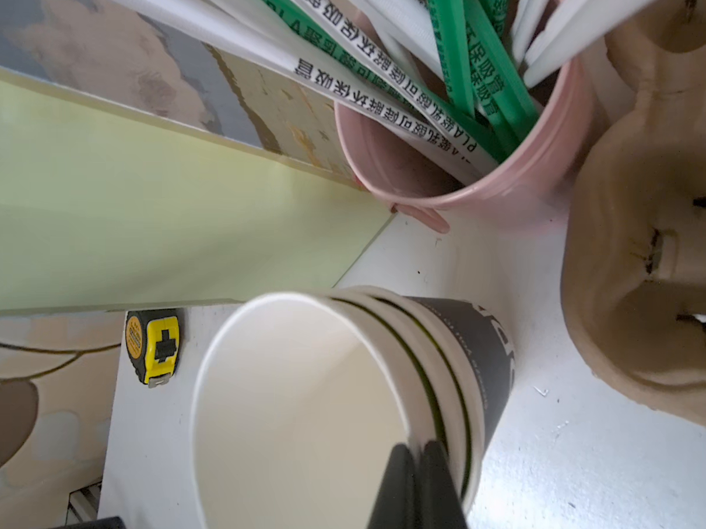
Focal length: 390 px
Q: Depth of the top cup at [292, 415] from the viewer? No need to be exact. Don't use digits.
A: six inches
Q: Give the depth of point [197, 319] relative to the camera. No need to be exact. Don't use digits.
A: eighteen inches
Q: distance camera point [620, 490]
No need to be exact. Don't use digits.
A: seven inches
Q: Estimate the distance between the camera and point [28, 202]. No need to be exact. Don't use digits.
A: six inches
Q: What's the z-distance of point [545, 302] from the camera? No need to be exact. Don't use digits.
A: eight inches
Q: Please tell me the depth of point [236, 390] as seen from the camera. No need to be exact. Don't use digits.
A: six inches
